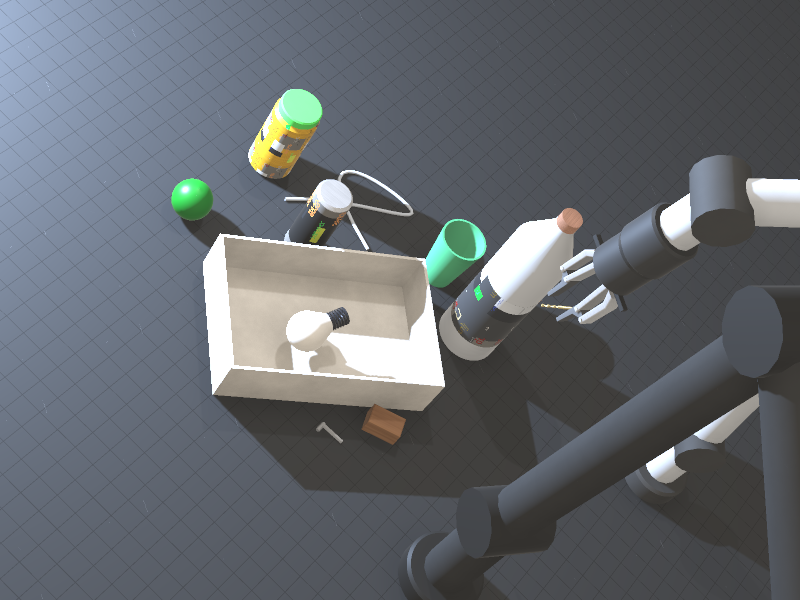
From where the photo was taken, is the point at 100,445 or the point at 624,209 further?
the point at 624,209

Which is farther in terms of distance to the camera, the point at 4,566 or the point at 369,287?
the point at 369,287

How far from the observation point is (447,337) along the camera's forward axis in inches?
86.27

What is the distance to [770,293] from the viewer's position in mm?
1370

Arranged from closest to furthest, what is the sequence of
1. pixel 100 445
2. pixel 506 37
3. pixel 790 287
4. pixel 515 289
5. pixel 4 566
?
pixel 790 287 → pixel 4 566 → pixel 100 445 → pixel 515 289 → pixel 506 37

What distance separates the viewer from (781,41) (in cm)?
288.4

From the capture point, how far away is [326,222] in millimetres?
2089

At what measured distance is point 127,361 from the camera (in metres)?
1.98

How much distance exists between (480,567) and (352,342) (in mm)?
397

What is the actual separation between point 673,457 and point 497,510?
1.428 ft

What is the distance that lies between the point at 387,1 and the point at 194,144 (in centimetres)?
48.7

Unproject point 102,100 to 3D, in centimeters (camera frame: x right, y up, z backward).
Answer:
(-41.6, 27.9, -216.9)

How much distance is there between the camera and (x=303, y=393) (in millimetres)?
2033

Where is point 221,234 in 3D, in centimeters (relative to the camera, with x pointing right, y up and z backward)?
(-23.5, 8.6, -204.3)

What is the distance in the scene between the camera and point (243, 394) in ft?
6.61

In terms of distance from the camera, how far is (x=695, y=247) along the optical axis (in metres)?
1.76

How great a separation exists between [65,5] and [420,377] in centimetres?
74.0
